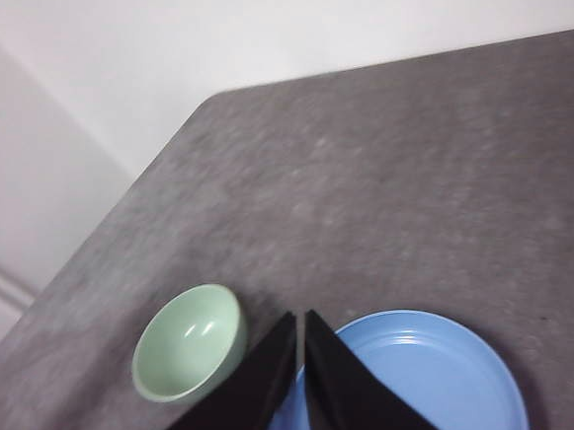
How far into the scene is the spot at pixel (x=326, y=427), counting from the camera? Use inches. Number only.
3.4
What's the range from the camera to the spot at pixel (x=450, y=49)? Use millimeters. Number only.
722
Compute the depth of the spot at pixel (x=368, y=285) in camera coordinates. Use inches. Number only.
19.2
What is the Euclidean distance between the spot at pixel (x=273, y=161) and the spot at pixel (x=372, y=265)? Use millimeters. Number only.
315
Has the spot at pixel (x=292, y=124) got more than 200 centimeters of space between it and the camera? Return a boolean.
false
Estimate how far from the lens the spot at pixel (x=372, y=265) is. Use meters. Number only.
0.503
